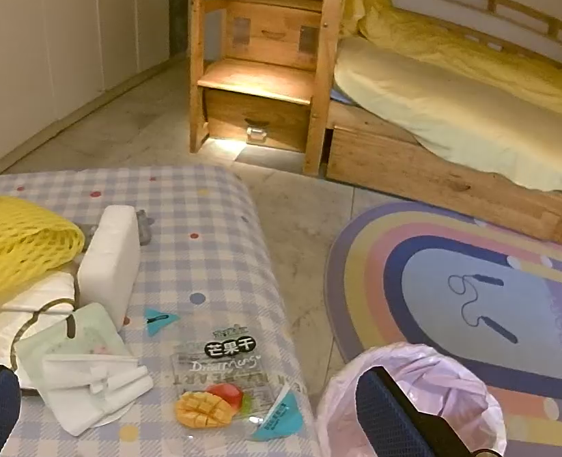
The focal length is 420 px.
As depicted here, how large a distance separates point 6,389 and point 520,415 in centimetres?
103.5

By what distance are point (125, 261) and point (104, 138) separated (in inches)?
57.35

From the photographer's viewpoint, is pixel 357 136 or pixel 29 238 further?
pixel 357 136

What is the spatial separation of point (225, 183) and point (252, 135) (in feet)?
3.61

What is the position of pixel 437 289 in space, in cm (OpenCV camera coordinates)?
(44.2, 16.1, 111.2)

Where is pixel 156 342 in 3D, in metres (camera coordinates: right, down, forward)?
(-0.103, 0.096, 0.334)

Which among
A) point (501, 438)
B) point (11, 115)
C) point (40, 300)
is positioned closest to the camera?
point (40, 300)

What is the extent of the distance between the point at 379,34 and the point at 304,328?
166.5cm

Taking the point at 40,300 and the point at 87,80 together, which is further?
the point at 87,80

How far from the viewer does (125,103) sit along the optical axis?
1966mm

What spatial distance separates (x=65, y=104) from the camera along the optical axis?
1607 mm

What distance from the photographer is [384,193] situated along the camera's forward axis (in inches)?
58.64

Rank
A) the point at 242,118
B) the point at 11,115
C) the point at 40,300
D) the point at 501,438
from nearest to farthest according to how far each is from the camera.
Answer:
1. the point at 40,300
2. the point at 501,438
3. the point at 11,115
4. the point at 242,118

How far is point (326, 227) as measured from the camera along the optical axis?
1.27 meters

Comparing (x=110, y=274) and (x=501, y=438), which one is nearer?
(x=110, y=274)

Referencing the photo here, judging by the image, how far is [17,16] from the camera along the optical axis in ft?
3.81

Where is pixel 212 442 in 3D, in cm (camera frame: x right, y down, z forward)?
(-4.4, 15.2, 27.0)

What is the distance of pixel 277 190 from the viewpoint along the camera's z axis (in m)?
1.42

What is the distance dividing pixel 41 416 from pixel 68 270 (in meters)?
0.12

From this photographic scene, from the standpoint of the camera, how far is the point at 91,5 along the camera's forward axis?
1.58m

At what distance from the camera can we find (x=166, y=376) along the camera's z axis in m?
0.31

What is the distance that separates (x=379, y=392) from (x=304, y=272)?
1.00 metres

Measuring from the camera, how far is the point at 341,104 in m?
1.36
